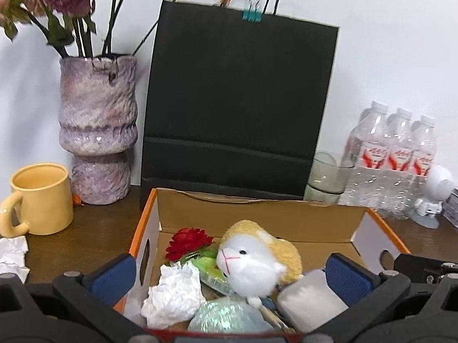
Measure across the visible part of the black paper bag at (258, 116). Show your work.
True size ≈ 25.0 cm
Edge pixels: (146, 101), (321, 125)
Size in the image = sqrt((321 - 146)^2 + (125 - 101)^2) = 177 px
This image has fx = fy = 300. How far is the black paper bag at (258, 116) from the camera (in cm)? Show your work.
Distance = focal length * true size / size in the image = 300 * 25.0 / 177 = 42.4 cm
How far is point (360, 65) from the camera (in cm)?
48.6
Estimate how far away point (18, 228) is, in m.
0.33
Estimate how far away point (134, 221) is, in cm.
44.0
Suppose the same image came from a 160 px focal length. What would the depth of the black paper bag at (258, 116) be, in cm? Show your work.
Distance = focal length * true size / size in the image = 160 * 25.0 / 177 = 22.6 cm
